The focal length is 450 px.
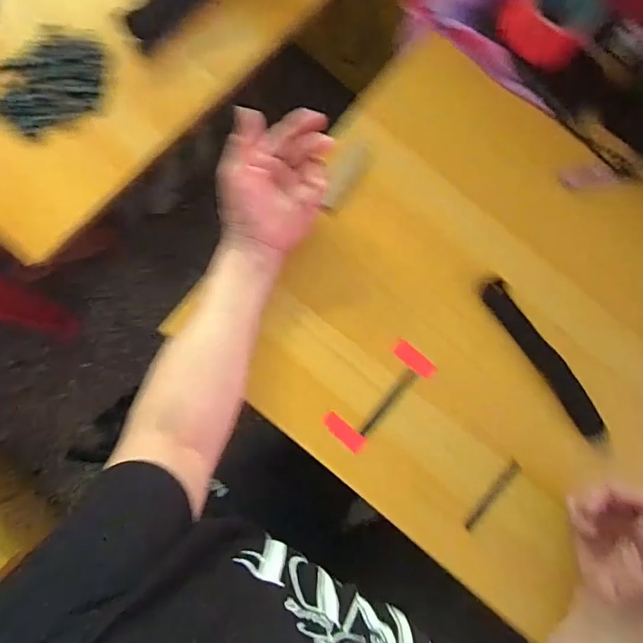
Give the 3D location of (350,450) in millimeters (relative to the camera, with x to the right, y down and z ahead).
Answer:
(29, 130, 458)

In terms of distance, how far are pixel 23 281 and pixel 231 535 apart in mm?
846

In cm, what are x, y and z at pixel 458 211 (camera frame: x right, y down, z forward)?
(14.9, -12.0, 49.6)

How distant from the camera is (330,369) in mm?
469

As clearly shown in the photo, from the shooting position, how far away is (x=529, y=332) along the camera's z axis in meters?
0.475

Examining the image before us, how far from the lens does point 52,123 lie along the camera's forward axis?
0.522m

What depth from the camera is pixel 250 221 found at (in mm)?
427

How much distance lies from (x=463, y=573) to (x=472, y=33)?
592 mm

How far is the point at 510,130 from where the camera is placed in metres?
0.516

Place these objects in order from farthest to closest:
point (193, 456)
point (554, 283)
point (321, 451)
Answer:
point (554, 283) → point (321, 451) → point (193, 456)

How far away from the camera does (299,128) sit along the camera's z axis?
413 millimetres

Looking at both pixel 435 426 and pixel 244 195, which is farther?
pixel 435 426

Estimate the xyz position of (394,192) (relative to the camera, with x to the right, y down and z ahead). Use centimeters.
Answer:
(7.7, -13.7, 48.3)

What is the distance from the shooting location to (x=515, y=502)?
1.530 ft

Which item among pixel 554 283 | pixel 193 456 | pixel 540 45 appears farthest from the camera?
pixel 554 283

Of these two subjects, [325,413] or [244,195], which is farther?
[325,413]

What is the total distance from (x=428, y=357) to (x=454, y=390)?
4.4 cm

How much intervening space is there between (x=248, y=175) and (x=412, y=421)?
0.292m

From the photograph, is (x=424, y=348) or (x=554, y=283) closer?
(x=424, y=348)

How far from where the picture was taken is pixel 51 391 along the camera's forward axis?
1005 millimetres

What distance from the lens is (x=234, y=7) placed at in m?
0.576

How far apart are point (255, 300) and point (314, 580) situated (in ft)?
0.814

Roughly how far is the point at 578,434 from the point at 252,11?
2.075 feet
